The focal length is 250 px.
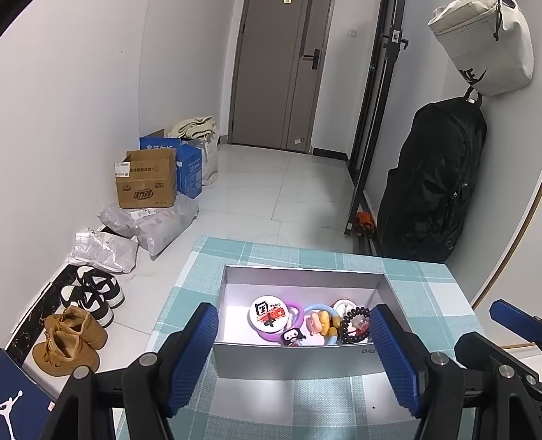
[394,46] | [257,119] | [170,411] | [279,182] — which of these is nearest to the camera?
[170,411]

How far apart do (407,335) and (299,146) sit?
8.352 ft

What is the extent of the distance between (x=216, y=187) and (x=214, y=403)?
1.481 metres

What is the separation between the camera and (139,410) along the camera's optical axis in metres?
0.046

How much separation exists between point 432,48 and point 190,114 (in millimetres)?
1598

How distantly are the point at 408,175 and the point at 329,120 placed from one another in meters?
1.979

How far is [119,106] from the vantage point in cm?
91.8

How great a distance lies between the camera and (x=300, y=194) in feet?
5.296

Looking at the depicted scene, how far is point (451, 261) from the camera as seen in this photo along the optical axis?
521mm

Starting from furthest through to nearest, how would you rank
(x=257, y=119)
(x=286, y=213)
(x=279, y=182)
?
(x=257, y=119), (x=279, y=182), (x=286, y=213)

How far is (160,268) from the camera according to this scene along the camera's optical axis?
0.911 meters

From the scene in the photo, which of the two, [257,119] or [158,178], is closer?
[158,178]

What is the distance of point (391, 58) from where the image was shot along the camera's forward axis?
77.1 centimetres

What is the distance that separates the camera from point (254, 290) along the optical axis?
10.57 inches

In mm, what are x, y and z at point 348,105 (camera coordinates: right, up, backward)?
(715, 1120, -2191)

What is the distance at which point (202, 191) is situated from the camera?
1515 millimetres

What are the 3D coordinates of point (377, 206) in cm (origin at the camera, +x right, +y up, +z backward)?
(55.9, 8.2, -125.9)

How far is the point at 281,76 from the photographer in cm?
215.4

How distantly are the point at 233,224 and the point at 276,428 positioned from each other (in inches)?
43.02

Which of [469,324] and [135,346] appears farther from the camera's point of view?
[135,346]

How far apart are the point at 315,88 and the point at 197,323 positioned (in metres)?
2.492

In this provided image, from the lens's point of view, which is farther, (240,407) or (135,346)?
(135,346)

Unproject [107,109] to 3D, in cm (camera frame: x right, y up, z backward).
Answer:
(-70.5, 48.7, -84.3)
